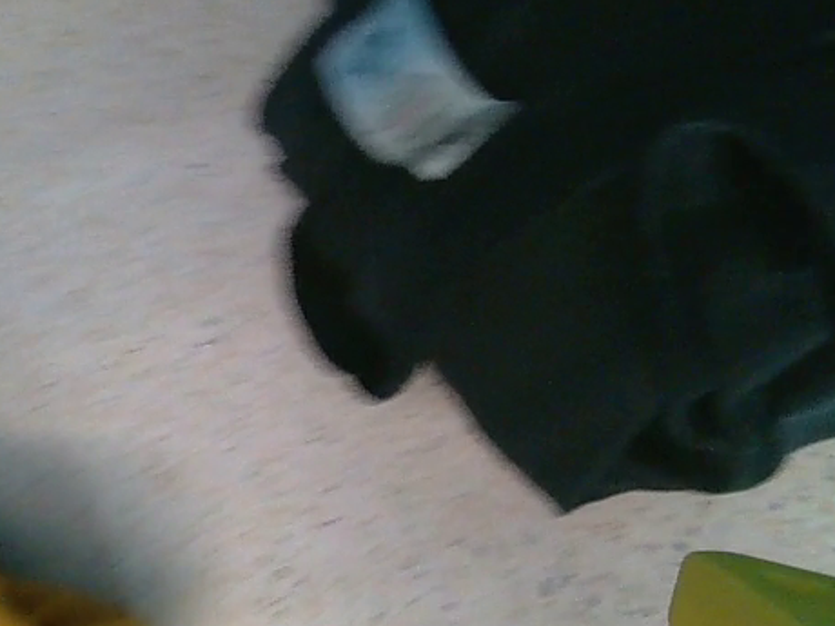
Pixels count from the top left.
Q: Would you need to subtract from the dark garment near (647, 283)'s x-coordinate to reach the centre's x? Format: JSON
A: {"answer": "yes"}
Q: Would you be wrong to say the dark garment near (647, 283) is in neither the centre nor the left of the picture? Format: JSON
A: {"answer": "no"}
